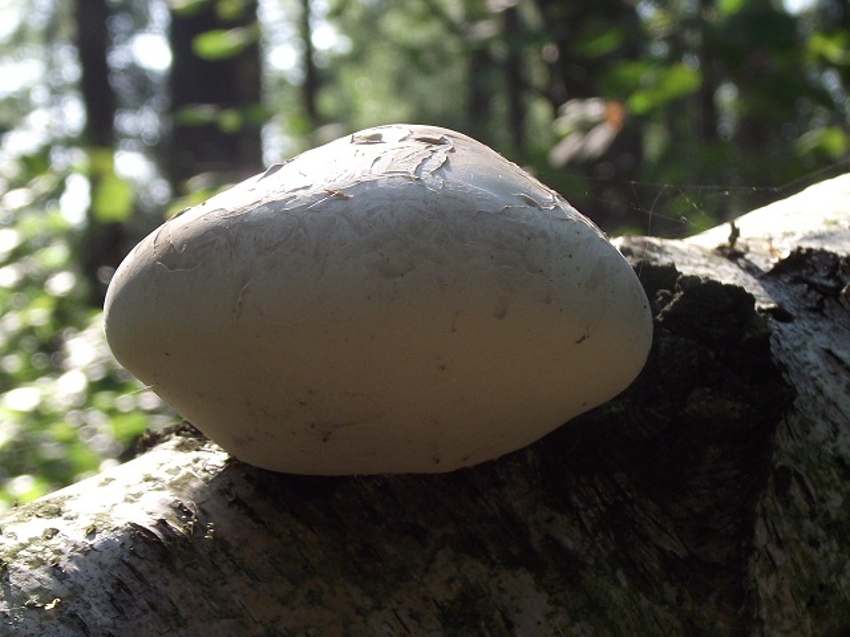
What margin of depth does the green leaf at pixel (223, 43) have over the surface at (559, 327)?
61.2 centimeters
Depth reading at the surface at (245, 309)?
47.5 centimeters
Give me the depth of the surface at (826, 234).
61.9 centimeters
Judging from the image, how far is the green leaf at pixel (223, 43) from the surface at (826, 234)?
64.6 centimeters
What's the depth to the surface at (433, 243)?
47.6 centimeters
Distance from the surface at (245, 309) to the surface at (559, 327)?
12.4 centimeters
